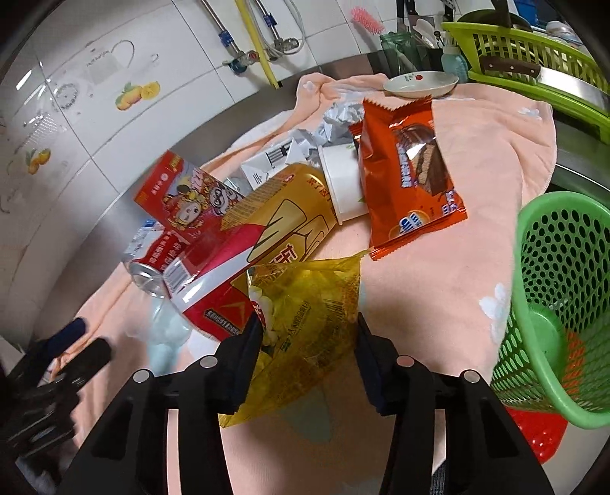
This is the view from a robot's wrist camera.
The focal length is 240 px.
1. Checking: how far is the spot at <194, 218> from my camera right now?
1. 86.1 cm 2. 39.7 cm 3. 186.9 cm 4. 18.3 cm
4.
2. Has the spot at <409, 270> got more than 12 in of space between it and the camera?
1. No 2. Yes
1.
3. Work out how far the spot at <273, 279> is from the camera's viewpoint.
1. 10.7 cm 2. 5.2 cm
1.
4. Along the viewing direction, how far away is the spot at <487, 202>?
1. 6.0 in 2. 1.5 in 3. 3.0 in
1.
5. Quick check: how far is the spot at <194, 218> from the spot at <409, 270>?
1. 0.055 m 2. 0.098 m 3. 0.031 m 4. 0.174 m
4.
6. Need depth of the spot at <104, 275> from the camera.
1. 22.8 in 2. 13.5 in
2.
